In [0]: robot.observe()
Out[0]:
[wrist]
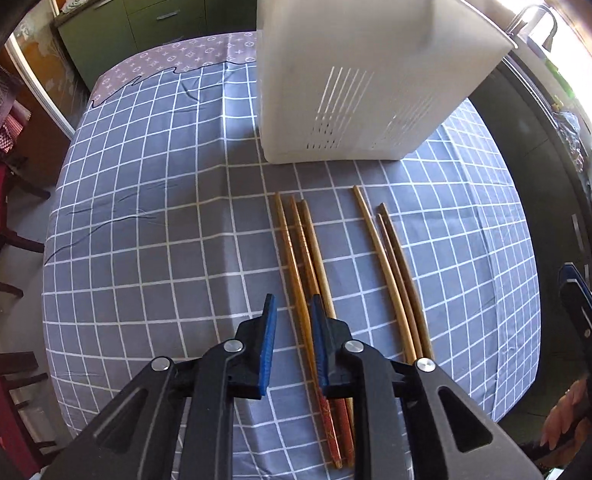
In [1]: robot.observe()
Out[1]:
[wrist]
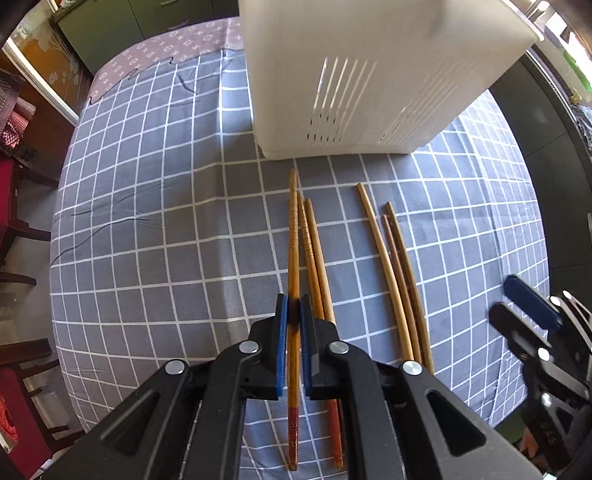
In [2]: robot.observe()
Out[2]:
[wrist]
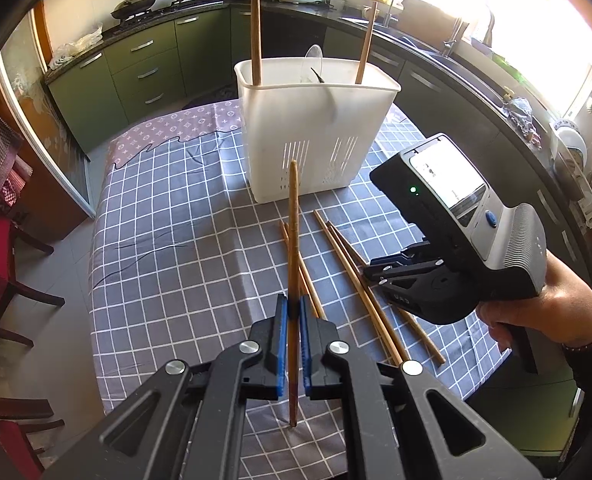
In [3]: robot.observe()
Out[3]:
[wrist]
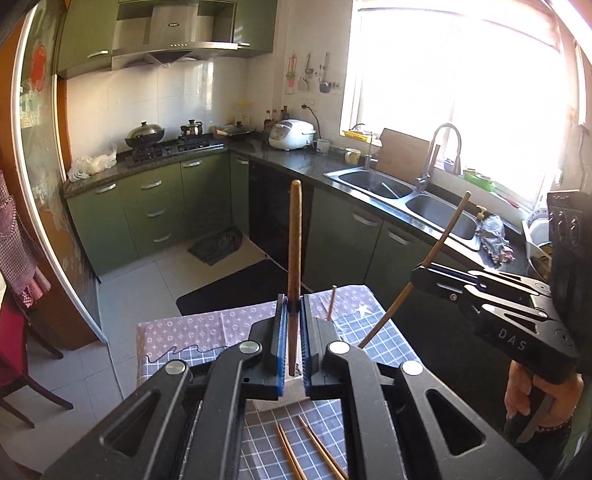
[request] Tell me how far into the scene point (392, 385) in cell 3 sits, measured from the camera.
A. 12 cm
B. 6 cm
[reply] B
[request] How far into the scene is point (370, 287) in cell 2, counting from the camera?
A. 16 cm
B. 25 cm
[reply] B
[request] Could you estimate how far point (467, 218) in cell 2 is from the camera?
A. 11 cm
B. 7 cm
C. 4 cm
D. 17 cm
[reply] A
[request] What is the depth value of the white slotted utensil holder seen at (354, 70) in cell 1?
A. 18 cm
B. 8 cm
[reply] B
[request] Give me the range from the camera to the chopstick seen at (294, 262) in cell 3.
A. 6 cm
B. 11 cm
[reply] B
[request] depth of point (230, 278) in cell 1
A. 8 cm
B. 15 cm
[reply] B
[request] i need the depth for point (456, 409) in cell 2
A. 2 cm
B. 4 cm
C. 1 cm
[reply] B
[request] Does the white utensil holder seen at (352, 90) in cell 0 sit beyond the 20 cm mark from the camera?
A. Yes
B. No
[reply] B
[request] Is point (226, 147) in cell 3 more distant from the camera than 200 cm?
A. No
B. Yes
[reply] A
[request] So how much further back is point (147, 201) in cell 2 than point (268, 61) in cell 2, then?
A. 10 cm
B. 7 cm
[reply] A
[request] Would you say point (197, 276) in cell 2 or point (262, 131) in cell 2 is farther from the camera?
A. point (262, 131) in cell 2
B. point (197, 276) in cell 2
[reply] B
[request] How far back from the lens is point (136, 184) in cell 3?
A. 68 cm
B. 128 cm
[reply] B
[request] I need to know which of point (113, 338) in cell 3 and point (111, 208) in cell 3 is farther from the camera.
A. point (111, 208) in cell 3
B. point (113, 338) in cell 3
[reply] A
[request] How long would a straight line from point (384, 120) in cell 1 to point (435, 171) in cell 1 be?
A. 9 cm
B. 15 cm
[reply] A
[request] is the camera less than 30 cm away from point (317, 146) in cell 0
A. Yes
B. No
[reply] A
